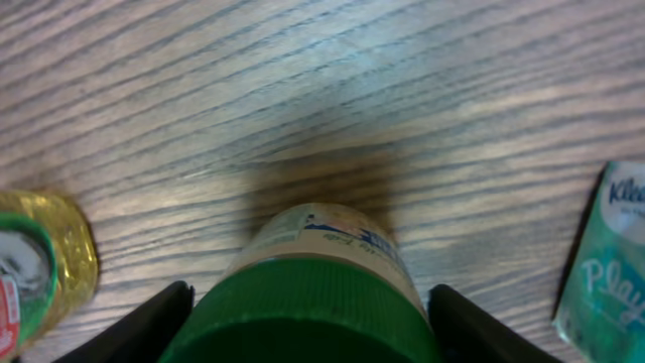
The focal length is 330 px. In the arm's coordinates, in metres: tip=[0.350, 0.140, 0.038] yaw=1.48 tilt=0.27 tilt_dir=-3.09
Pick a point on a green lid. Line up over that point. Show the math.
Green lid: at (298, 311)
Going straight down, the gripper lands at: (324, 244)
Gap right in the picture ~ -0.002 m
Gap up in the picture ~ 0.017 m, ignoring height (the point only appears below the landing spot because of the viewpoint)
Picture right, in the arm's axes = (cos(yaw), sin(yaw)) = (cos(1.48), sin(1.48)) = (0.091, 0.996)
Picture up, in the arm's axes = (-sin(yaw), cos(yaw)) = (-0.996, 0.091)
Move = gap right * picture right + gap up * picture up = -0.002 * (0.091, 0.996) + 0.017 * (-0.996, 0.091) = (-0.017, 0.000) m
New position = tip + move = (0.350, 0.140) + (-0.017, 0.000) = (0.333, 0.140) m
Distance to move = sqrt((-0.017)**2 + 0.000**2) = 0.017 m
Already lined up (within 0.02 m)? 0.017 < 0.02, so yes
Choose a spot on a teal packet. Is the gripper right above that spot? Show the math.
Teal packet: at (599, 322)
Going straight down, the gripper lands at: (324, 244)
Gap right in the picture ~ 0.098 m
Gap up in the picture ~ -0.018 m
Picture right, in the arm's axes = (cos(yaw), sin(yaw)) = (cos(1.48), sin(1.48)) = (0.091, 0.996)
Picture up, in the arm's axes = (-sin(yaw), cos(yaw)) = (-0.996, 0.091)
Move = gap right * picture right + gap up * picture up = 0.098 * (0.091, 0.996) + (-0.018) * (-0.996, 0.091) = (0.027, 0.096) m
New position = tip + move = (0.350, 0.140) + (0.027, 0.096) = (0.377, 0.236) m
Distance to move = sqrt(0.027**2 + 0.096**2) = 0.100 m
Lined up (within 0.02 m)? 0.100 >= 0.02, so no
